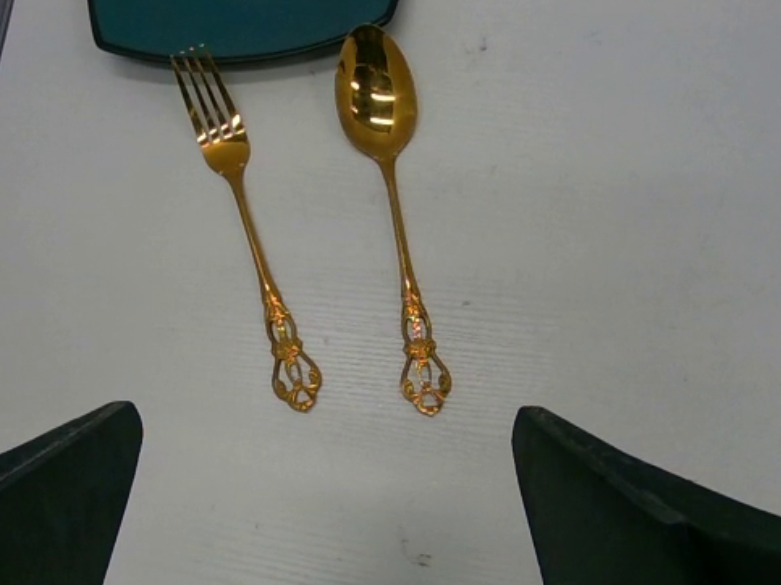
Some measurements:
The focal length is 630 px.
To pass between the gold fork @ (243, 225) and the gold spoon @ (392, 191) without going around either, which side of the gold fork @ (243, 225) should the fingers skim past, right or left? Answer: Right
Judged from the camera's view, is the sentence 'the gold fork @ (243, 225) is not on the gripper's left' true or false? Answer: False
